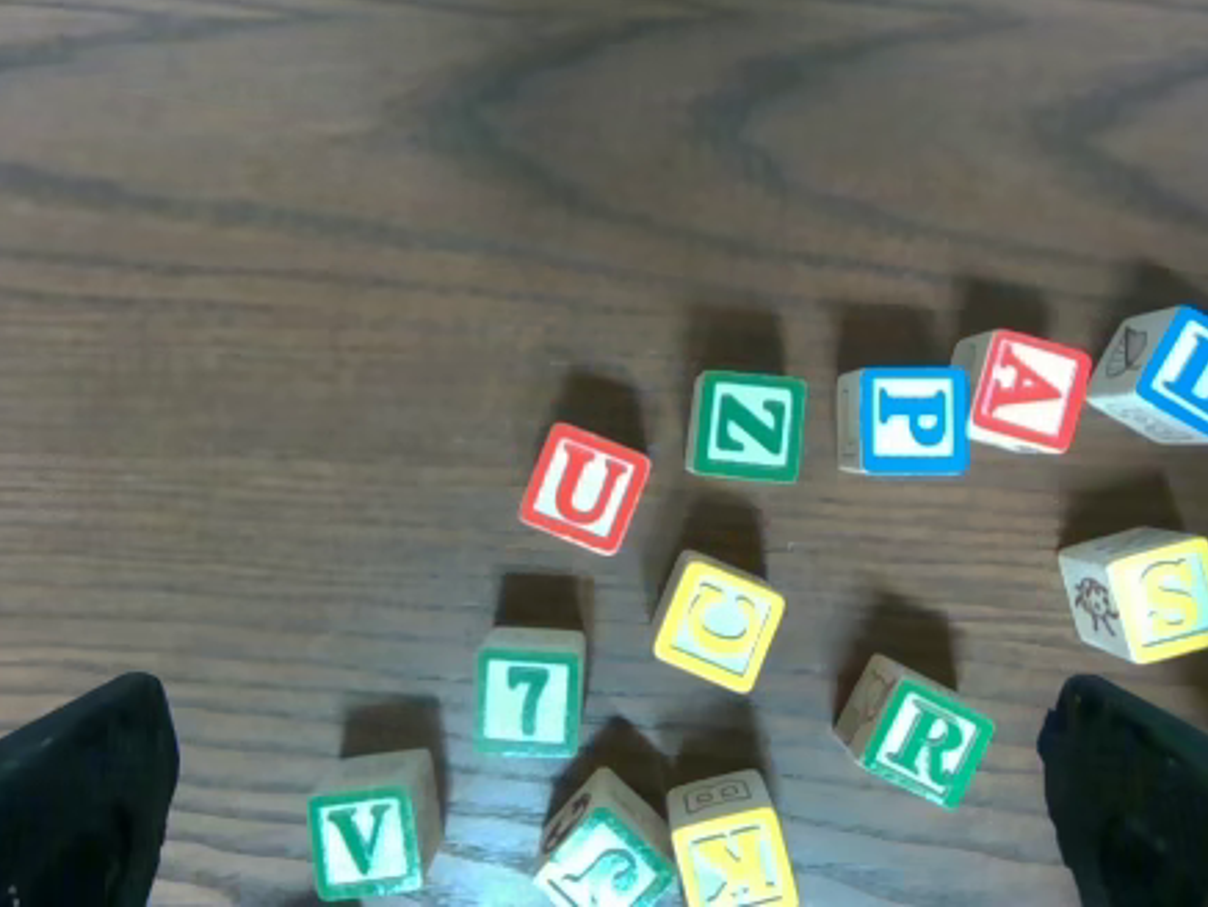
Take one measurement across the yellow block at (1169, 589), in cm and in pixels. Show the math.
Real size ≈ 3.0 cm
Endpoints: (1159, 550), (1185, 651)
Size in pixels = √((1185 − 1159)² + (651 − 550)²) = 104 px
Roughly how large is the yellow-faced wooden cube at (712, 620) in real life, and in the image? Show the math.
Real size ≈ 3.2 cm
Endpoints: (664, 600), (769, 644)
Size in pixels = √((769 − 664)² + (644 − 600)²) = 114 px
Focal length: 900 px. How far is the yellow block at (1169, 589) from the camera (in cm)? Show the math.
Depth = focal length × real size / size in pixels = 900 × 3.0 / 104 = 26.0 cm
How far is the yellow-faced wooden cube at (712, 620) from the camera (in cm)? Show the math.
Depth = focal length × real size / size in pixels = 900 × 3.2 / 114 = 25.3 cm
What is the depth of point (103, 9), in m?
0.30
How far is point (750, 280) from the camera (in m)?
0.29
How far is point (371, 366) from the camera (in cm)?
29.0
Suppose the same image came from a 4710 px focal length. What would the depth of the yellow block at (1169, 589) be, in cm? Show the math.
Depth = focal length × real size / size in pixels = 4710 × 3.0 / 104 = 135.9 cm
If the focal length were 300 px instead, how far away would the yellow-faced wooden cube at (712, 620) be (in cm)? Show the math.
Depth = focal length × real size / size in pixels = 300 × 3.2 / 114 = 8.4 cm
